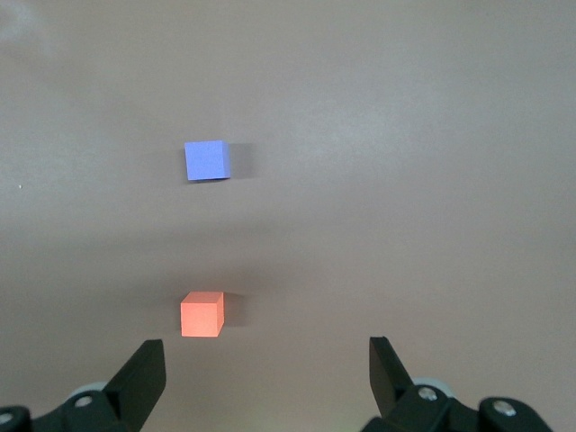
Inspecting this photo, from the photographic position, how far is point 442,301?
2.117 feet

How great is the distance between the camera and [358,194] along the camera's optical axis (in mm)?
620

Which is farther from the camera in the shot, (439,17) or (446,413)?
(439,17)

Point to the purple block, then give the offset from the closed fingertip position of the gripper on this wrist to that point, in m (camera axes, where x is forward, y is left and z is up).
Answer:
(206,161), offset (0.388, 0.122, 0.148)

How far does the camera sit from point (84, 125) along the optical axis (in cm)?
60.8

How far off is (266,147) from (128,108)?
0.251 metres

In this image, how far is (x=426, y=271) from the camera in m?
0.638

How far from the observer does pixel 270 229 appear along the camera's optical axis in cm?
63.0

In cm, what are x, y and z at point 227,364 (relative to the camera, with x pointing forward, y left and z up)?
(66.8, 12.1, -28.4)

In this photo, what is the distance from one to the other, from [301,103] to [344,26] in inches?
5.74

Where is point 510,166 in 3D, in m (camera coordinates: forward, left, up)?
(0.610, -0.389, 0.091)

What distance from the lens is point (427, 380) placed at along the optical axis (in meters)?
0.667

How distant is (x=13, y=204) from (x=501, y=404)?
2.553 ft

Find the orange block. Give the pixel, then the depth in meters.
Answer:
(202, 314), 0.593 meters

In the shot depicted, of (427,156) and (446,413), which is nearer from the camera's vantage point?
(446,413)

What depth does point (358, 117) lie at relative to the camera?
1.974ft

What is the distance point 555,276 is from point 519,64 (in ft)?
1.266

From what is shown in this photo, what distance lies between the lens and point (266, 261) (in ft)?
2.097
